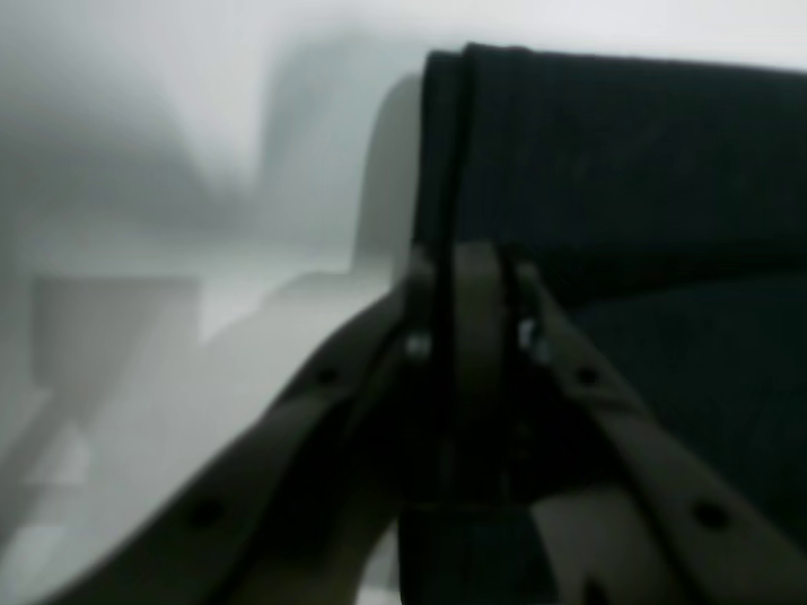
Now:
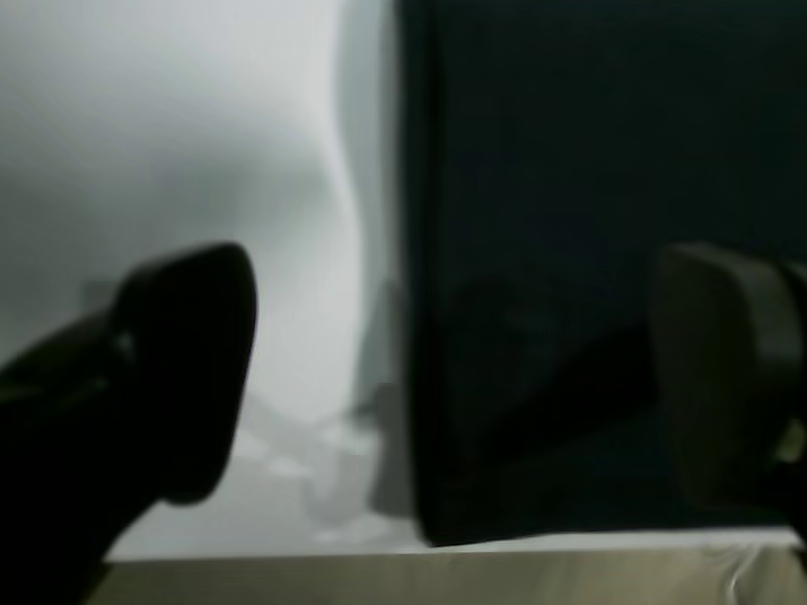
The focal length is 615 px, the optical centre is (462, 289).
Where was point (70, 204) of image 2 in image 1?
[43, 290]
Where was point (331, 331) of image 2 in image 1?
hidden
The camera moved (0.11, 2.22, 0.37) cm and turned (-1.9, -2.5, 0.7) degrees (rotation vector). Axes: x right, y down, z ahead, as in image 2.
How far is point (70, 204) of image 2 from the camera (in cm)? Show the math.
Match in image 1: (43, 290)
Lens distortion: small
With the camera's turn undone = (43, 290) rotated by (1.9, 2.5, -0.7) degrees = (81, 275)
Shift in y = 275 - 204 = 71 px
Pixels from centre = 275 - 289 = -14 px
Depth = (focal length × move down - pixels from centre × move ahead) / shift = (615 × 2.22 - (-14) × 0.37) / 71 = (1365.3 - (-5.18)) / 71 = 1370.48 / 71 = 19.3 cm
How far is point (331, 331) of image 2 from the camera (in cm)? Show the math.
Match in image 1: hidden, so can't triangulate
Estimated depth ≈ 20.3 cm
